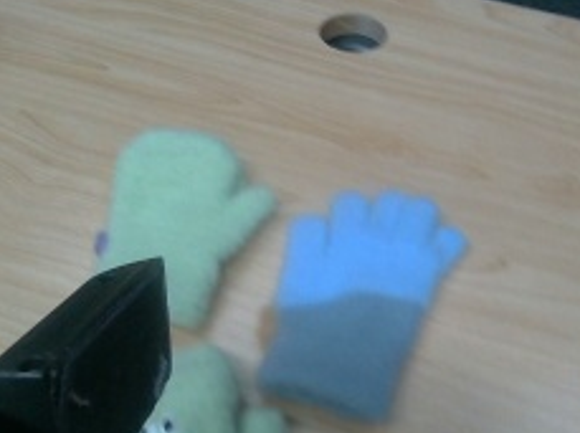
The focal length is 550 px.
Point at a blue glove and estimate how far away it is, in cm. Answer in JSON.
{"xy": [358, 300], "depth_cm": 25.5}
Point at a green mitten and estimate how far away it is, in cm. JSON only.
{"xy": [178, 216], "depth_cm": 27.0}
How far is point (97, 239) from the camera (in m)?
0.280
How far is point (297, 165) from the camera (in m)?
0.321
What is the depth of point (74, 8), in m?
0.404
